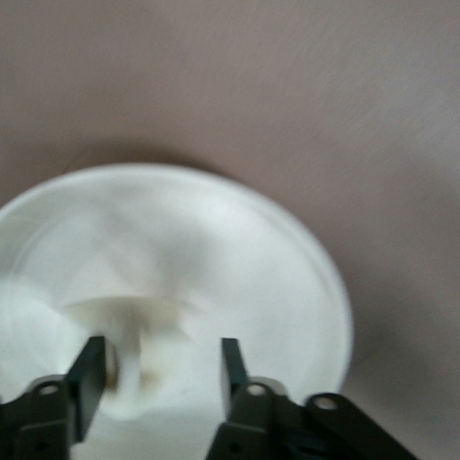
**Question:** how far to strafe and how far to raise or lower to aim at the plate at [261, 255]
[mm] Positive means right and down.
**Answer:** 47, -48

**Question:** how far to strafe and how far to raise or lower to aim at the small cream bun at [133, 351]
[mm] Count right and down as positive.
**Answer:** -15, -1

